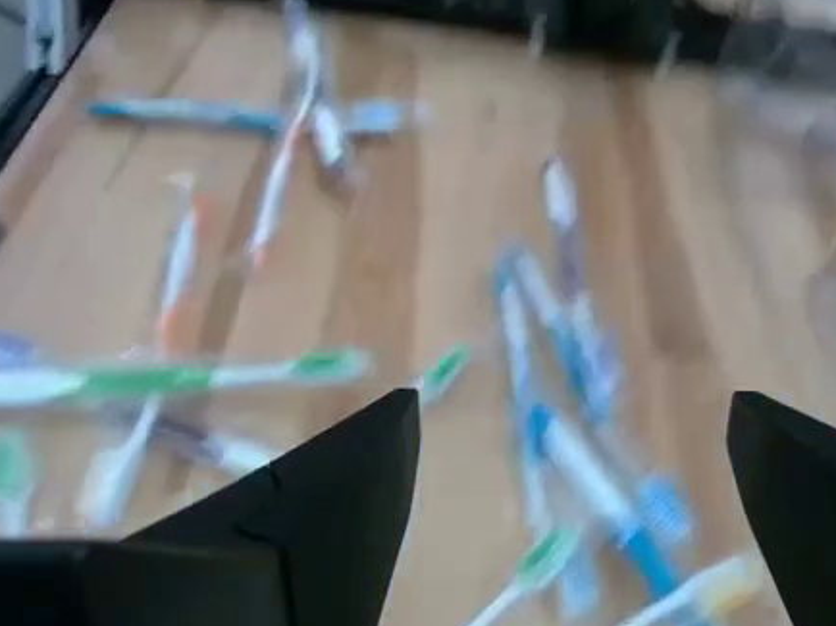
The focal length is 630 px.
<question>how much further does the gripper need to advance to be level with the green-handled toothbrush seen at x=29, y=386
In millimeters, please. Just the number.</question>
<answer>134</answer>
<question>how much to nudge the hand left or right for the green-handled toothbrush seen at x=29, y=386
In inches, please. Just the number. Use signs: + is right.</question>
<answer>-8</answer>
